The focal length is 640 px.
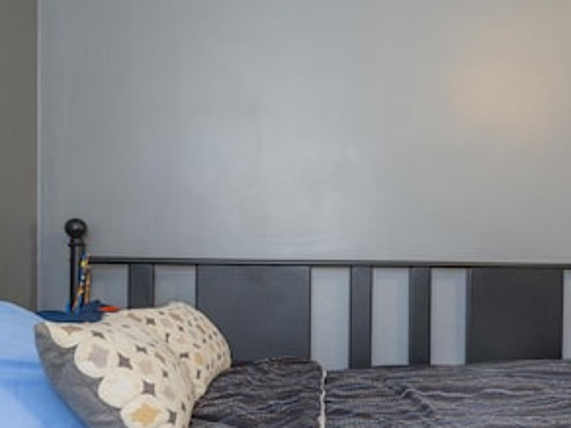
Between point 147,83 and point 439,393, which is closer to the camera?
point 439,393

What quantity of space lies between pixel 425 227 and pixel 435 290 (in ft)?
0.64

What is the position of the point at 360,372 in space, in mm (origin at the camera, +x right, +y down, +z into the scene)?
(196, 411, 1622)

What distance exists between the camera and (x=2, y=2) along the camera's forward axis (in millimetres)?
1750

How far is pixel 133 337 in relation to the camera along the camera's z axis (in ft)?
3.31

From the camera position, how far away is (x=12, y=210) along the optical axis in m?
1.77

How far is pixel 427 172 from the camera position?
75.3 inches

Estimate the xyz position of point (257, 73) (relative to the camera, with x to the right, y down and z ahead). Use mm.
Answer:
(-68, -399, 1934)

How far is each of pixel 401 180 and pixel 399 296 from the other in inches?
13.7

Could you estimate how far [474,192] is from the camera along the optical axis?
75.1 inches

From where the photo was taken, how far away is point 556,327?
1.83m

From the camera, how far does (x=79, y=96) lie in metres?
1.94

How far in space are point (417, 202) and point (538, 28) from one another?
0.67m

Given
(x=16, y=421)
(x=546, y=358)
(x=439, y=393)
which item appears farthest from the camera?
(x=546, y=358)

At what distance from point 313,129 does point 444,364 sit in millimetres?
803

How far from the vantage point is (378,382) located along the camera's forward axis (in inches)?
58.3

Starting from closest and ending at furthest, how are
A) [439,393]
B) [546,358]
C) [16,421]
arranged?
1. [16,421]
2. [439,393]
3. [546,358]

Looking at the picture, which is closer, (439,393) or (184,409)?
(184,409)

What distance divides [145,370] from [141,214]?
1021 millimetres

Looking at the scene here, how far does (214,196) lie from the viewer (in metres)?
1.91

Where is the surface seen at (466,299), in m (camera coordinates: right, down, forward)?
(0.55, 0.26, 1.87)

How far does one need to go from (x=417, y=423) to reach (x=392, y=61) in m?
1.19

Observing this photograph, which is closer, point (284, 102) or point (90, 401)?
point (90, 401)
